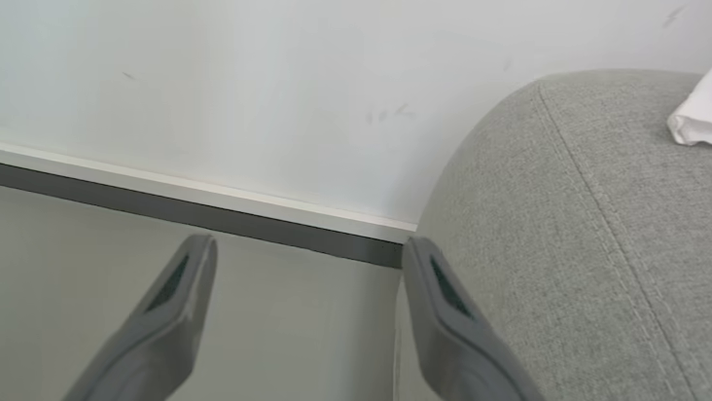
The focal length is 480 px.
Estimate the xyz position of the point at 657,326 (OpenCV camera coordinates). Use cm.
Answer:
(9.1, 3.8, 14.9)

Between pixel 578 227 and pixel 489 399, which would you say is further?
pixel 578 227

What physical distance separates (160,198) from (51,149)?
0.152 m

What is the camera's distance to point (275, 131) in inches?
21.21

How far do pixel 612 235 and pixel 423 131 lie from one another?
348mm

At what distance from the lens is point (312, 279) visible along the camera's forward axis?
22.99 inches

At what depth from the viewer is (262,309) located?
0.534 meters

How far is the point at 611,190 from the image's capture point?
0.206 meters

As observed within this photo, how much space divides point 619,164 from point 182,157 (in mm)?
487

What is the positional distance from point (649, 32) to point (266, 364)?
47.6 centimetres

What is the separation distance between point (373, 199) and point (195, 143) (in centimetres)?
22.3

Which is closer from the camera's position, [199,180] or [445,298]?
[445,298]

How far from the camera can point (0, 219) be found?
558 mm

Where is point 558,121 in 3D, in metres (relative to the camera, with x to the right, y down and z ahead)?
(0.108, -0.042, 0.266)

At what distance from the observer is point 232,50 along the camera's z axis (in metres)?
0.491

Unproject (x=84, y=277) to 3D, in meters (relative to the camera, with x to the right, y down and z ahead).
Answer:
(-0.313, 0.089, 0.515)

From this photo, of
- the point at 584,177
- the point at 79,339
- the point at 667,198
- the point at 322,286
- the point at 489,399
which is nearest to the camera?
the point at 489,399

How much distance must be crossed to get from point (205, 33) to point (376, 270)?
13.62 inches

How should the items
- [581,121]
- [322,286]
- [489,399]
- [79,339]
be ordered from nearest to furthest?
[489,399]
[581,121]
[79,339]
[322,286]

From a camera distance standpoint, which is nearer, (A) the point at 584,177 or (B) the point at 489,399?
(B) the point at 489,399

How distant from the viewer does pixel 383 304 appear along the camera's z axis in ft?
1.879

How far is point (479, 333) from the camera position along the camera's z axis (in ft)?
0.273

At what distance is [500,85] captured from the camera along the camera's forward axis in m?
0.484
